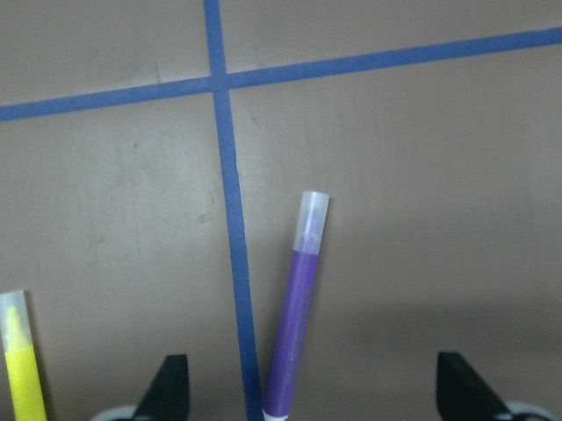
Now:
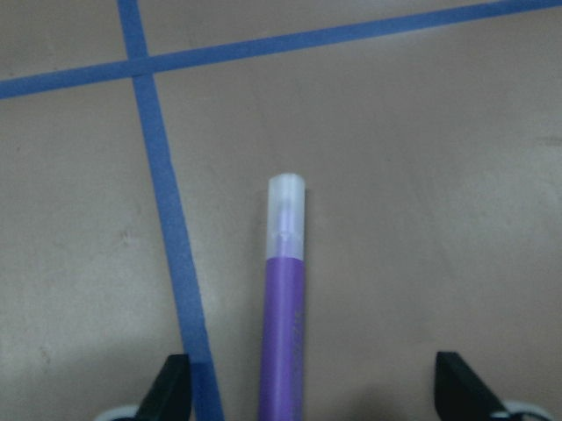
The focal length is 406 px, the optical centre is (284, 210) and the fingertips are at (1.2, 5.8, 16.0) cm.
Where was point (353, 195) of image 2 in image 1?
[365, 207]
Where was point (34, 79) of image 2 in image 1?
[145, 89]
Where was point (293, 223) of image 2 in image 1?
[315, 227]
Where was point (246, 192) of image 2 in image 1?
[287, 195]
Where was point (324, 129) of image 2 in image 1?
[354, 148]
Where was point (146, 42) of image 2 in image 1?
[225, 61]
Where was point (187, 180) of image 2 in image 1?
[246, 181]
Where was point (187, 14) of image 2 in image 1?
[259, 34]
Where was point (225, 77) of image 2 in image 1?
[282, 96]
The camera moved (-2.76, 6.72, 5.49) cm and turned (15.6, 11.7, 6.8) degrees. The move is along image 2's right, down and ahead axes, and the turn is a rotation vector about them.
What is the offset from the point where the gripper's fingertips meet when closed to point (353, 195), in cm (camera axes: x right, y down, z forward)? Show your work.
Match in image 1: (365, 207)
Lens distortion: small
Without the rotation = (365, 207) rotated by (-15.6, -11.7, -6.8) degrees = (288, 314)
Parallax in y = 314 − 195 = 119 px
Pixels from centre = 314 − 210 = 104 px
Depth = (focal length × move down − pixels from centre × move ahead) ÷ parallax = (406 × 6.72 − 104 × 5.49) ÷ 119 = (2728.32 − 570.96) ÷ 119 = 2157.36 ÷ 119 = 18.1 cm
Right of the camera = (x − centre x) × depth ÷ focal length = (353 − 284) × 18.1 ÷ 406 = 3.1 cm
Down from the camera = (y − centre y) × depth ÷ focal length = (195 − 210) × 18.1 ÷ 406 = -0.7 cm
Offset = (right, down, depth) − fingertips = (3.1, -0.7, 18.1) − (1.2, 5.8, 16.0) = (1.9, -6.5, 2.1) cm
Between the fingers? no
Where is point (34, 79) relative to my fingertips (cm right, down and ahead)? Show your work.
Match in image 1: (145, 89)
Lens distortion: small
Without the rotation = (145, 89) rotated by (-15.6, -11.7, -6.8) degrees = (44, 220)
Parallax in y = 220 − 79 = 141 px
Pixels from centre = 220 − 210 = 10 px
Depth = (focal length × move down − pixels from centre × move ahead) ÷ parallax = (406 × 6.72 − 10 × 5.49) ÷ 141 = (2728.32 − 54.9) ÷ 141 = 2673.42 ÷ 141 = 19.0 cm
Right of the camera = (x − centre x) × depth ÷ focal length = (34 − 284) × 19.0 ÷ 406 = -11.7 cm
Down from the camera = (y − centre y) × depth ÷ focal length = (79 − 210) × 19.0 ÷ 406 = -6.1 cm
Offset = (right, down, depth) − fingertips = (-11.7, -6.1, 19.0) − (1.2, 5.8, 16.0) = (-12.9, -11.9, 3.0) cm
Between the fingers? no
